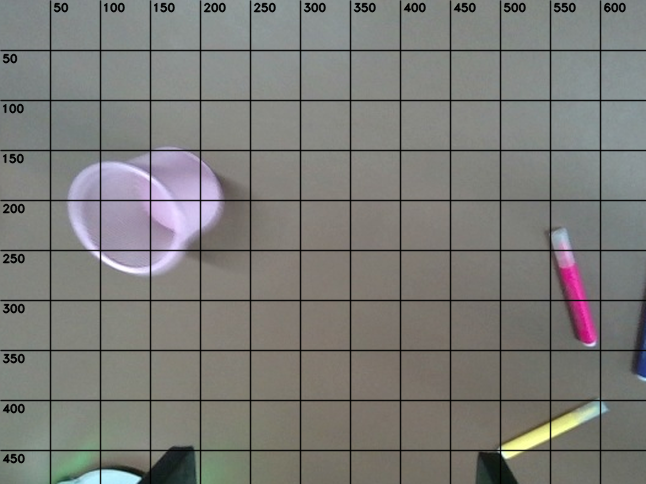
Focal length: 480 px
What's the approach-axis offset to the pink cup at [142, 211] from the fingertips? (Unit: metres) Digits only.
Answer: 0.303
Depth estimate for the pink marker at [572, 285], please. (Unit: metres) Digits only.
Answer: 0.459
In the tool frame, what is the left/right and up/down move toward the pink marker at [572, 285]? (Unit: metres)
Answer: 0.210 to the right; 0.050 up
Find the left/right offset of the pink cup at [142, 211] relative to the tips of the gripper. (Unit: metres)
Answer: 0.206 to the left
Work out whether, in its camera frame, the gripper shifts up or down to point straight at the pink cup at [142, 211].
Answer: up
